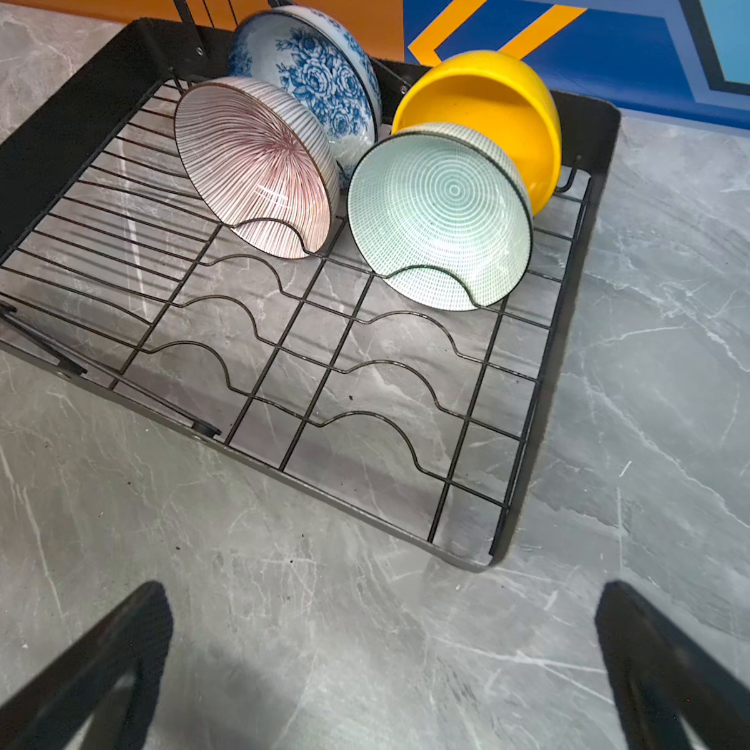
In this picture, the pinkish striped bowl at pixel (x=252, y=144) is left of the gripper or right?
A: right
B: left
B
Quick check: fingertips to the yellow bowl at pixel (x=485, y=92), along the approach axis, how far?
A: 23.6 cm
B: 12.0 cm
C: 3.1 cm
D: 6.1 cm
A
Before grasping the yellow bowl at pixel (x=485, y=92), should you move the gripper right?
A: No
B: Yes
B
Is the gripper currently to the right of the blue floral bowl at pixel (x=294, y=48), so that it must move left?
A: Yes
B: No
A
How far am I from the dish rack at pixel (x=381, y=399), measured at the fingertips?
A: 33.2 cm
B: 18.5 cm
B
Based on the hand-eye camera, up or down to aim at the yellow bowl at pixel (x=485, y=92)?
A: down
B: up
B
